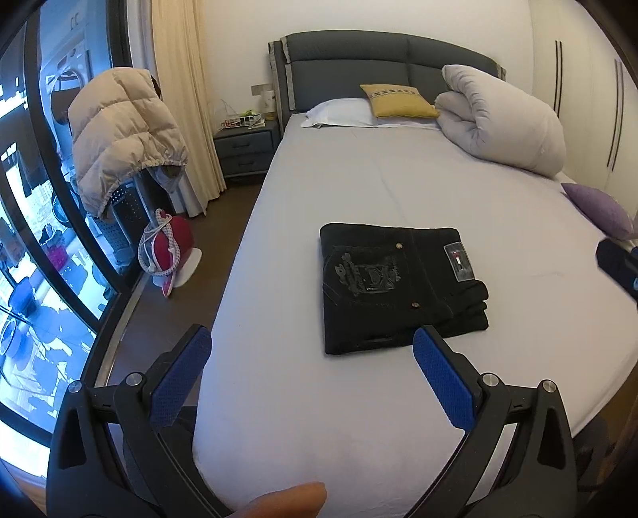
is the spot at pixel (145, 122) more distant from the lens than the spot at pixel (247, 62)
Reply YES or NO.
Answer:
NO
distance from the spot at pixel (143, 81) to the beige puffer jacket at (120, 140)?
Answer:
12.0 in
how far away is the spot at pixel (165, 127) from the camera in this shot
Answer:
31.7 in
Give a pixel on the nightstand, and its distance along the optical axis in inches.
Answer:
(245, 148), 67.6 in
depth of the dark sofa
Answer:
no dark sofa in this image
